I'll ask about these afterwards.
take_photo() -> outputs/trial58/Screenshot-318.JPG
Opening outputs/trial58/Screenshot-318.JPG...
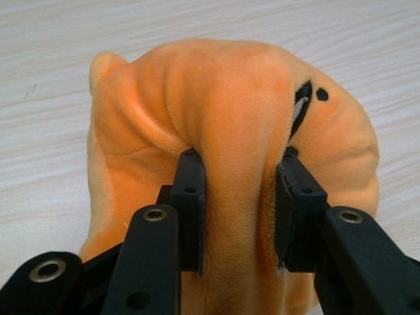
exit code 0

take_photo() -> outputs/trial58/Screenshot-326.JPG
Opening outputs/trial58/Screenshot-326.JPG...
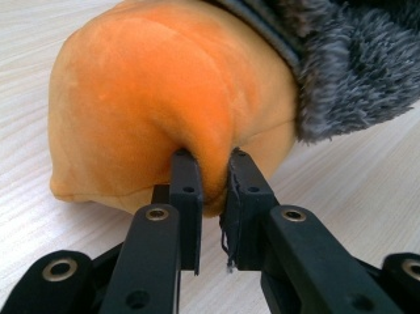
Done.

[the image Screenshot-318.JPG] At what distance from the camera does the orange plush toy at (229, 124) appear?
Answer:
Roughly 3.5 in.
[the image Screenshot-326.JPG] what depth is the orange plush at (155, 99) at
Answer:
3.3 in or so.
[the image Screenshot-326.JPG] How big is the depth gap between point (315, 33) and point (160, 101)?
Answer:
Roughly 1.2 in.
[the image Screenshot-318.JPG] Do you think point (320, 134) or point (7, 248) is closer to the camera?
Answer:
Point (320, 134) is nearer.
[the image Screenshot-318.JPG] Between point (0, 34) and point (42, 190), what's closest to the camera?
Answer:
That's point (42, 190).
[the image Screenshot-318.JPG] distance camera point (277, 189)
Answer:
Roughly 3.5 in from the viewpoint.
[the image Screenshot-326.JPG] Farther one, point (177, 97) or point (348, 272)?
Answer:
Point (177, 97) is further.
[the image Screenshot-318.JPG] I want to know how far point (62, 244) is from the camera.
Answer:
It's 6.8 in away.
